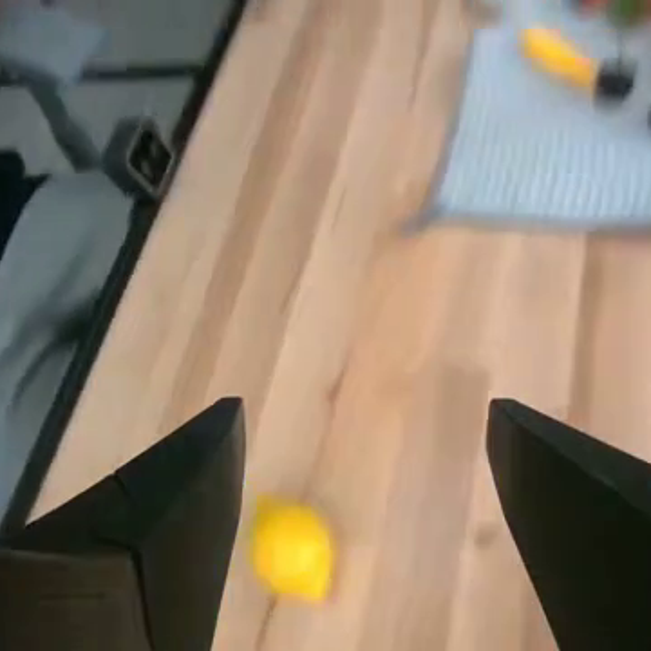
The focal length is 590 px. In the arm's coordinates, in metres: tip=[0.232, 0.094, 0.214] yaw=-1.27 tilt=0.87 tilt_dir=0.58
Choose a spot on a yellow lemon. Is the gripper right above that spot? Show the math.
Yellow lemon: pixel (290, 532)
Where the gripper would land: (484, 547)
Error right in the picture ~ -0.089 m
Error up in the picture ~ 0.006 m
Picture right, in the arm's axes = (cos(yaw), sin(yaw)) = (cos(-1.27), sin(-1.27)) = (0.296, -0.955)
Picture up, in the arm's axes = (-sin(yaw), cos(yaw)) = (0.955, 0.296)
Move = error right * picture right + error up * picture up = -0.089 * (0.296, -0.955) + 0.006 * (0.955, 0.296) = (-0.021, 0.087) m
New position = tip + move = (0.232, 0.094) + (-0.021, 0.087) = (0.211, 0.181) m
Distance to move = sqrt((-0.021)**2 + 0.087**2) = 0.089 m
Lined up (within 0.02 m)? 0.089 >= 0.02, so no
